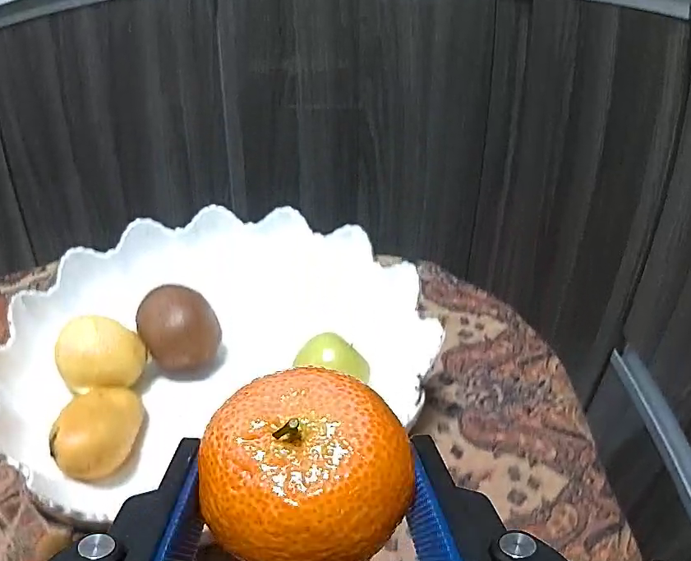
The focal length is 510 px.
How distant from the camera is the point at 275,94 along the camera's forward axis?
71.2cm

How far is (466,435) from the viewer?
304 millimetres

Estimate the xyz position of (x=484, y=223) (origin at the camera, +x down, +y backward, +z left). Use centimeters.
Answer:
(-9.8, -84.1, -23.7)

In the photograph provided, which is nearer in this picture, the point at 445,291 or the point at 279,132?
the point at 445,291

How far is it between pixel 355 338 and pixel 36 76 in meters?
0.690

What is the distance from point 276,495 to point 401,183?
74.3 cm

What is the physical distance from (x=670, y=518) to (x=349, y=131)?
0.654 m

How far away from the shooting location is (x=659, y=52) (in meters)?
0.356

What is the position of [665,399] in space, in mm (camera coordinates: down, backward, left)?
(101, -385, -293)

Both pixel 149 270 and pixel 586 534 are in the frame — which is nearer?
pixel 586 534

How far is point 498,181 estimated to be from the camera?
0.797 metres

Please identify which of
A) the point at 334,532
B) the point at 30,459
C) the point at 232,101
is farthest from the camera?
the point at 232,101

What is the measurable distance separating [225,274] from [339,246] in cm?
9.8

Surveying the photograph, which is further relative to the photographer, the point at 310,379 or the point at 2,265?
the point at 2,265

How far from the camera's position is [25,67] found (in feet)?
2.112

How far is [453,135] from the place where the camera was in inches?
29.80

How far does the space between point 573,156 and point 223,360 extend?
0.464m

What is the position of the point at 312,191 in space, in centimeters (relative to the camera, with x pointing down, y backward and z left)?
(-14.1, -80.0, 5.1)

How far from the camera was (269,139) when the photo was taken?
0.749 metres

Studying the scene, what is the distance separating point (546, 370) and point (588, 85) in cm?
34.3

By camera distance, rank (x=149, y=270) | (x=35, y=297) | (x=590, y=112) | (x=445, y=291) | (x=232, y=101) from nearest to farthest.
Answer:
(x=35, y=297) < (x=149, y=270) < (x=445, y=291) < (x=590, y=112) < (x=232, y=101)

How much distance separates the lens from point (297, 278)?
0.394 metres

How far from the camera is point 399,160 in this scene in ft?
2.551
